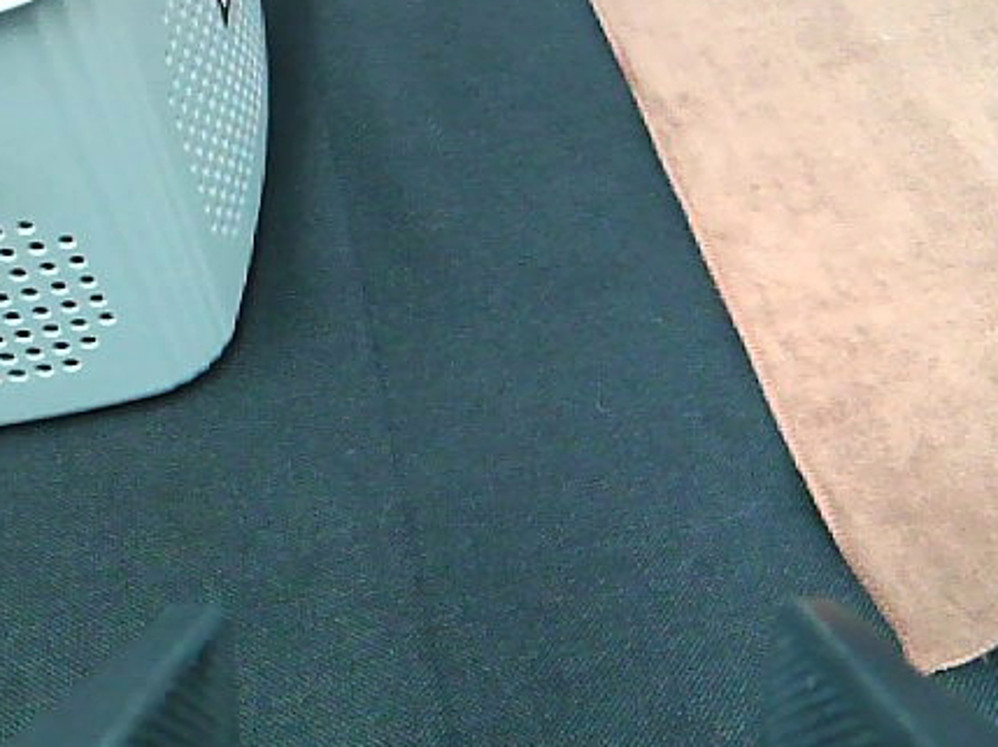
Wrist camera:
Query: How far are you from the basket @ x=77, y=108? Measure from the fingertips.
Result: 30.7cm
